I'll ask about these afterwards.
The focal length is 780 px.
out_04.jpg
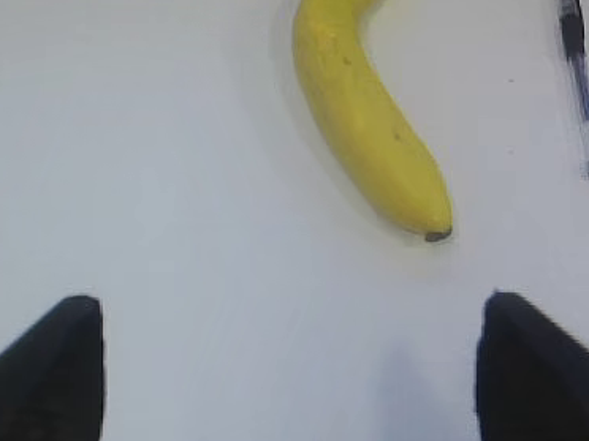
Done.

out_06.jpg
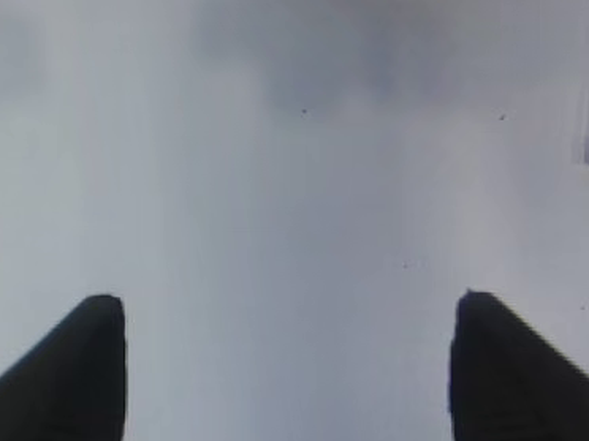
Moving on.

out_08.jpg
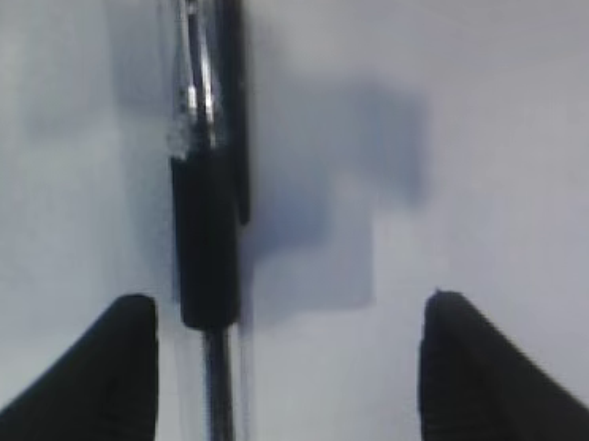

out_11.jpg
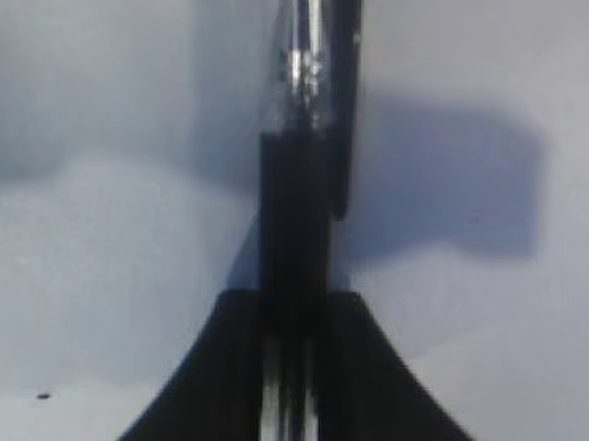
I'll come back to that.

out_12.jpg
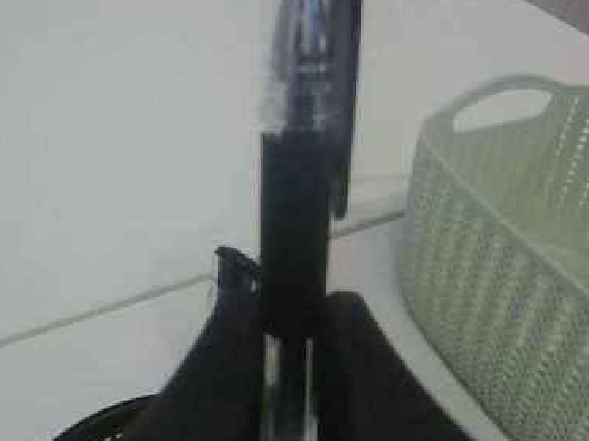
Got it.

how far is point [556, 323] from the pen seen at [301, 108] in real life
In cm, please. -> 20.3 centimetres
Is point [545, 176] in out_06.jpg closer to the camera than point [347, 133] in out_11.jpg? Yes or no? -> no
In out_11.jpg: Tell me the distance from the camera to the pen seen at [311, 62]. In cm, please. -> 10.0 centimetres
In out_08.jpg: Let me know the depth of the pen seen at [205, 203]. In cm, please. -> 12.7 centimetres
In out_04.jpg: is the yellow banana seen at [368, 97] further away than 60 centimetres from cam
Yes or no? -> no
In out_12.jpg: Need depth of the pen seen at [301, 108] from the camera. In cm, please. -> 9.9 centimetres
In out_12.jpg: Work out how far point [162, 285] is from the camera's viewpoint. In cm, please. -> 35.6 centimetres
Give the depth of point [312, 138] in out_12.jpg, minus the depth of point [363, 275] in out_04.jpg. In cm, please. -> -27.4 centimetres
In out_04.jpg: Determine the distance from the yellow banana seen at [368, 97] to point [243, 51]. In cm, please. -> 9.9 centimetres
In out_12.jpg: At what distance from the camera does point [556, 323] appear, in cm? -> 27.5 centimetres
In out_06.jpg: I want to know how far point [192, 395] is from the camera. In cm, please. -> 28.4 centimetres
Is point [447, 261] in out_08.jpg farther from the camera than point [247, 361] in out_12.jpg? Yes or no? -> yes
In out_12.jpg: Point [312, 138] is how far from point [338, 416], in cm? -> 3.4 centimetres
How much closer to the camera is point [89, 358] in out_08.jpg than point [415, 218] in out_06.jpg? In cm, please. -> 19.7 centimetres
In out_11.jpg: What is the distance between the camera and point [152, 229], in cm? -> 11.2 centimetres
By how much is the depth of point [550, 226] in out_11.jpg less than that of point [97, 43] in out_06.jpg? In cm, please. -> 14.6 centimetres
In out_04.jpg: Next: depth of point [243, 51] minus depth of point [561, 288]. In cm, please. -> 6.9 centimetres
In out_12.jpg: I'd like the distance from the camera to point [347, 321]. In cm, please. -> 10.8 centimetres
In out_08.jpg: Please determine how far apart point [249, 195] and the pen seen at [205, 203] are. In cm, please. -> 0.8 centimetres
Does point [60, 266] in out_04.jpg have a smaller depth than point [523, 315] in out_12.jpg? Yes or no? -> no
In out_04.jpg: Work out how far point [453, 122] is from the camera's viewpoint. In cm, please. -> 42.4 centimetres
